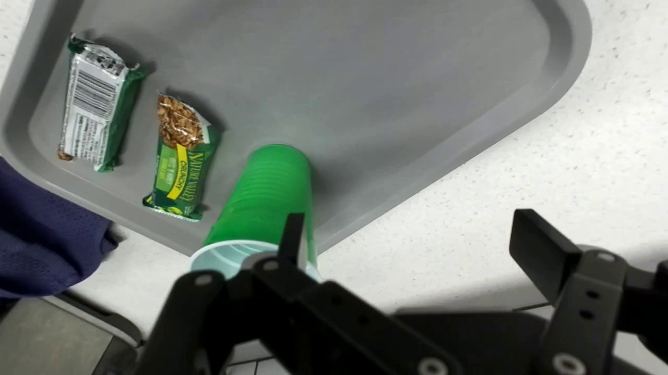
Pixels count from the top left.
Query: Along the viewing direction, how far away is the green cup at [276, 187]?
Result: approx. 28.0 cm
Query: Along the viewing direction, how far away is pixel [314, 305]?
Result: approx. 8.8 cm
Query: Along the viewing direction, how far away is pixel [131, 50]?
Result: approx. 27.6 cm
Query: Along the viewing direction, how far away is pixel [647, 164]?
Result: approx. 33.7 cm
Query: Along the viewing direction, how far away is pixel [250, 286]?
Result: approx. 11.1 cm
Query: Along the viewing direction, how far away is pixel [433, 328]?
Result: approx. 8.9 cm
